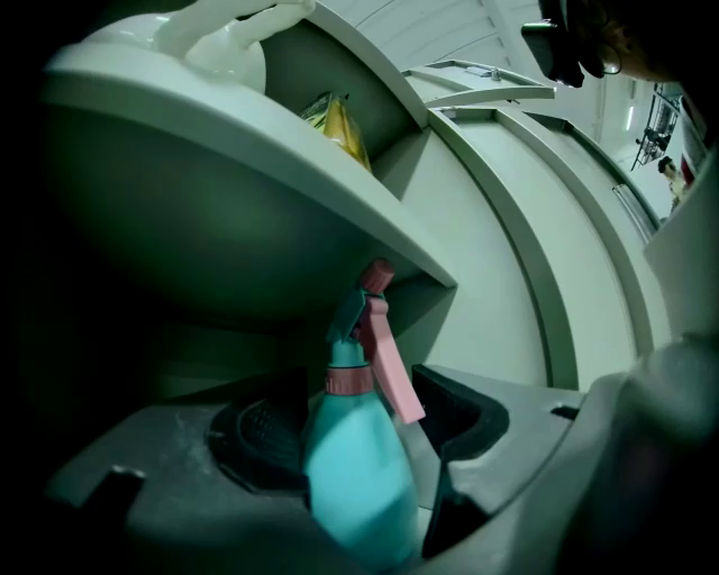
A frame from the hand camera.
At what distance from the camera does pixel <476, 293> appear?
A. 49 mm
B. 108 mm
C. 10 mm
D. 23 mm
B. 108 mm
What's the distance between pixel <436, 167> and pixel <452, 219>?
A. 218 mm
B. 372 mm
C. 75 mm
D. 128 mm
C. 75 mm
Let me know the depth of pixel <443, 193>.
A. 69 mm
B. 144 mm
B. 144 mm
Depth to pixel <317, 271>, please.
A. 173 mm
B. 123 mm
B. 123 mm
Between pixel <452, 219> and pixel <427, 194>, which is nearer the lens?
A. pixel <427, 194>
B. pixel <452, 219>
B. pixel <452, 219>
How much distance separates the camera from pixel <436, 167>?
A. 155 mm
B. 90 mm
A. 155 mm
